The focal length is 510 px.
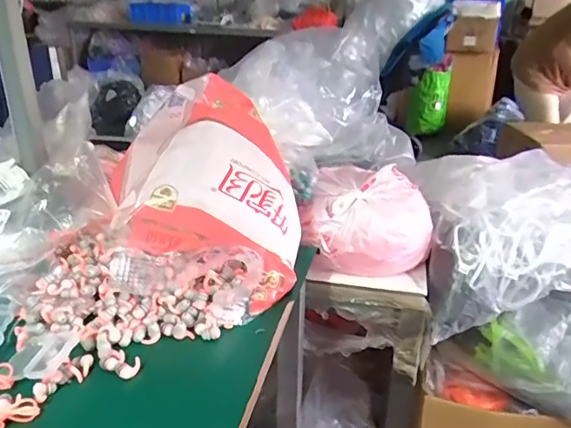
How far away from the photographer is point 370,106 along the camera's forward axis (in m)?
1.071

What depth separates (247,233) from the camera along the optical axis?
62.2cm

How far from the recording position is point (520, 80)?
2.172 meters

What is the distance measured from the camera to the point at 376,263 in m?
0.789

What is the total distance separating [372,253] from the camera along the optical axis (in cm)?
77.9

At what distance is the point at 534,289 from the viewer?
79.7cm

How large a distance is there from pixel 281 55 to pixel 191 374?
2.475 feet

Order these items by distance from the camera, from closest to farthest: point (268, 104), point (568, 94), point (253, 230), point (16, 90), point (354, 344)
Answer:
point (253, 230), point (16, 90), point (354, 344), point (268, 104), point (568, 94)

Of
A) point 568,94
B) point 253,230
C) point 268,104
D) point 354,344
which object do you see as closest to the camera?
point 253,230

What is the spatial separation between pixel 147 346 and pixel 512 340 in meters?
0.590

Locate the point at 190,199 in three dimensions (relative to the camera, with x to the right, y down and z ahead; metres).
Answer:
(-0.115, -0.017, 0.613)

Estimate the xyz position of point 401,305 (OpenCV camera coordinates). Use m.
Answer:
(0.184, 0.145, 0.802)

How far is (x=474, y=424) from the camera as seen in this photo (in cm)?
84.5

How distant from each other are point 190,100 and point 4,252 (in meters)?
0.321

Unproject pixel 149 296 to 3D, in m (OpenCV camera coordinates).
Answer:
(-0.162, 0.098, 0.602)

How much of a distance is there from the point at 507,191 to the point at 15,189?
81.3cm

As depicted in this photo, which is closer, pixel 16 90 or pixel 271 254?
pixel 271 254

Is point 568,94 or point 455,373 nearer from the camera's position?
point 455,373

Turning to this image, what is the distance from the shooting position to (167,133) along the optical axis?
0.722 metres

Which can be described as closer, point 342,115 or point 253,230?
point 253,230

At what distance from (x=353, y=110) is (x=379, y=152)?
0.114m

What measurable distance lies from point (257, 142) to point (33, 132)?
0.392 m

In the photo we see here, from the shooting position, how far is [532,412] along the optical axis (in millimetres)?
852
